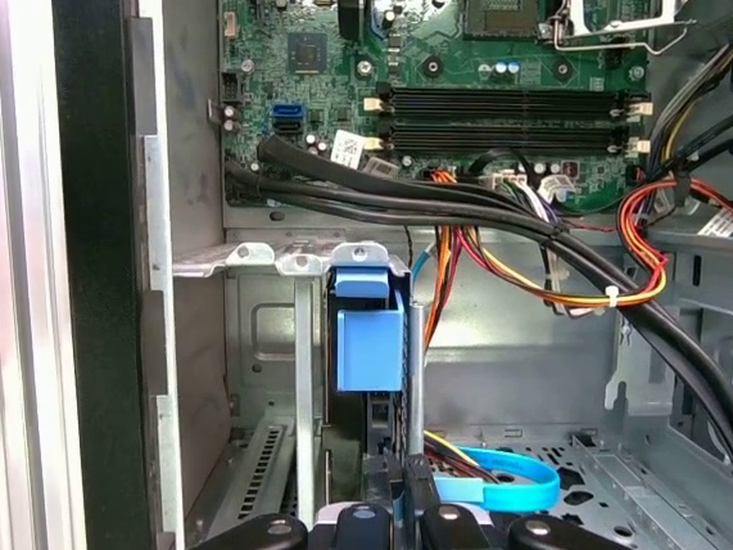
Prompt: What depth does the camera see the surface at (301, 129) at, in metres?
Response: 0.29 m

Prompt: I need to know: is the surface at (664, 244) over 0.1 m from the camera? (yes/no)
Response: Yes

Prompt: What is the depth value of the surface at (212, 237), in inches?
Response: 11 in

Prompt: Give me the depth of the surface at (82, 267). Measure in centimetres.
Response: 14 cm

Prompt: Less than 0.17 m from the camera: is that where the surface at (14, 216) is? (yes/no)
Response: No

